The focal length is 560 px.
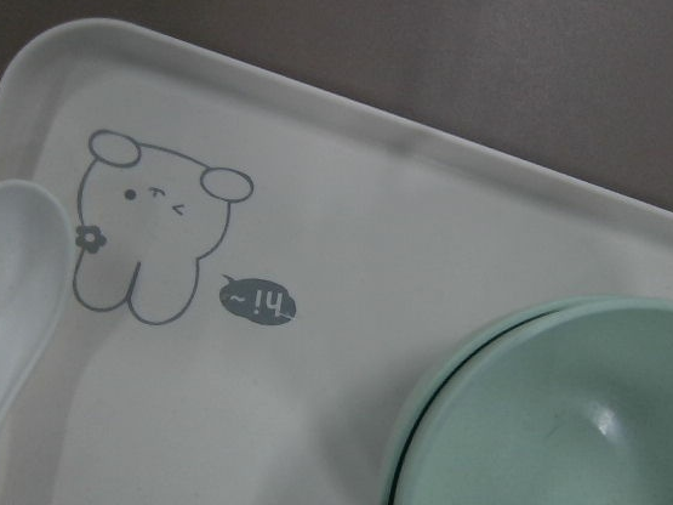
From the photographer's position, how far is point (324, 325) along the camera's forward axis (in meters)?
0.212

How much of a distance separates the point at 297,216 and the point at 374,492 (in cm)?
10.8

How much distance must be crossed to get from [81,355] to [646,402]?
7.71 inches

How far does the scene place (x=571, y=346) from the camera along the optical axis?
181 millimetres

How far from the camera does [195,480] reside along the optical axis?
205 millimetres

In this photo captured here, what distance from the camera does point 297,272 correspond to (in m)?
0.211

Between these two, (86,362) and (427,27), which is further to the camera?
(427,27)

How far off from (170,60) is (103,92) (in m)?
0.027

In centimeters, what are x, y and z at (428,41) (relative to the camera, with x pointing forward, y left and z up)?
(22.2, -3.7, 8.4)

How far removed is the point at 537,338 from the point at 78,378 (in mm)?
157

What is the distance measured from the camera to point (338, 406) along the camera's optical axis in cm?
21.2

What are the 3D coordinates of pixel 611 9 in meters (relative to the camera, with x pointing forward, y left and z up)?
(0.231, -0.116, 0.102)

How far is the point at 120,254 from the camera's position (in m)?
0.204

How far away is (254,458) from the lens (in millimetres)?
208

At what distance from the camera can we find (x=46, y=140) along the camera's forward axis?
20.1cm

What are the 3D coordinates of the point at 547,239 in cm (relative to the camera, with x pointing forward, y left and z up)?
(22.3, -8.5, 0.5)

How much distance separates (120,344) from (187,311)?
2.5 centimetres

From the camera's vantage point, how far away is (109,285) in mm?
203

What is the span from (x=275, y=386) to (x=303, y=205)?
6.8cm
